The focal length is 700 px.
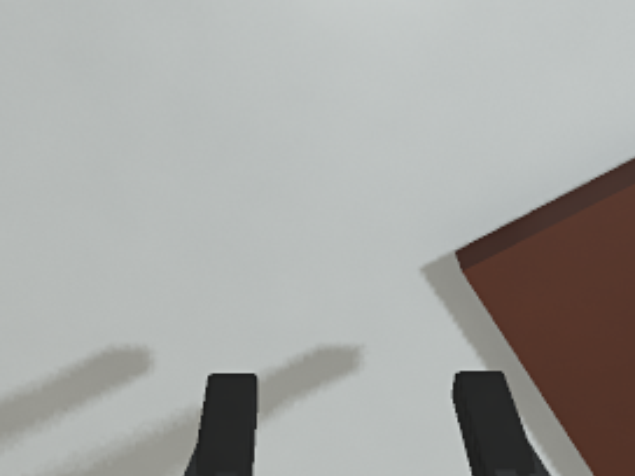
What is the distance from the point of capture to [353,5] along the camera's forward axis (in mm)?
126

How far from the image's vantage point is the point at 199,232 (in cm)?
15.0

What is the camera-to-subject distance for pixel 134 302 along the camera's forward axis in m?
0.159

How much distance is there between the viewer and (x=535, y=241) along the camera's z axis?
143 millimetres

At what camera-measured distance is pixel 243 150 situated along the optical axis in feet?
0.461

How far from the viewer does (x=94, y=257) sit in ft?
0.502

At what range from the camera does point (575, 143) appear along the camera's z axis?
0.464 feet

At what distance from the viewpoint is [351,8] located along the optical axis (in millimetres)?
127

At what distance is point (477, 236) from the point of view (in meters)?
0.152
